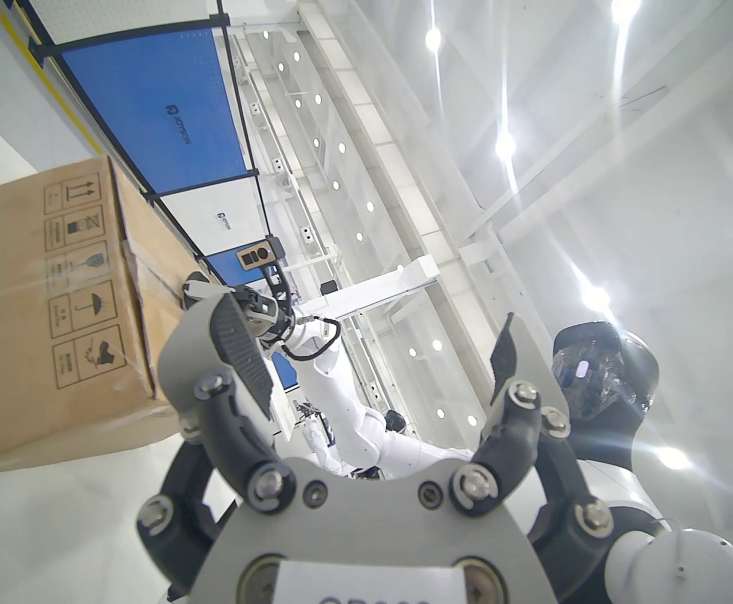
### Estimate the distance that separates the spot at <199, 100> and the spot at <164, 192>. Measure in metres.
1.123 metres

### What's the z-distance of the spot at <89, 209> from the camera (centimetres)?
22.0 centimetres

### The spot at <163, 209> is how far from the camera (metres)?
2.919 metres

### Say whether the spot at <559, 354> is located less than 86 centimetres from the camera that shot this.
yes

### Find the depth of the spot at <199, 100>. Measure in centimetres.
205.6 centimetres

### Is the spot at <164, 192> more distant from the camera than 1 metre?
yes

